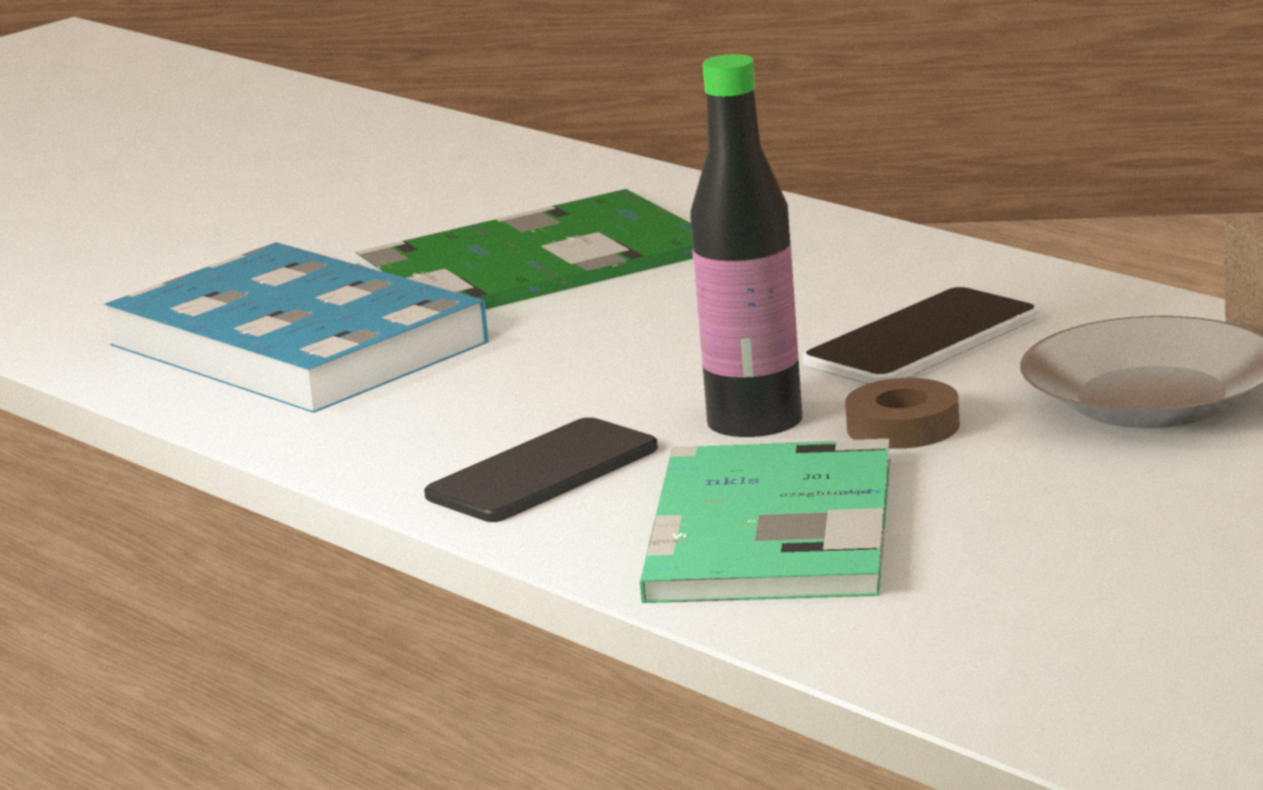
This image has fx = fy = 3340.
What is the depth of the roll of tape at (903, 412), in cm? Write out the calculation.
True size ≈ 6.8 cm
Opposite edges: (845, 416), (958, 410)
Apparent size = √((958 − 845)² + (416 − 410)²) = 113 px
Depth = focal length × true size / apparent size = 3340 × 6.8 / 113 = 201.0 cm
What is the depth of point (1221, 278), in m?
4.602
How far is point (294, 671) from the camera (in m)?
3.680
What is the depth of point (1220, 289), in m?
4.563
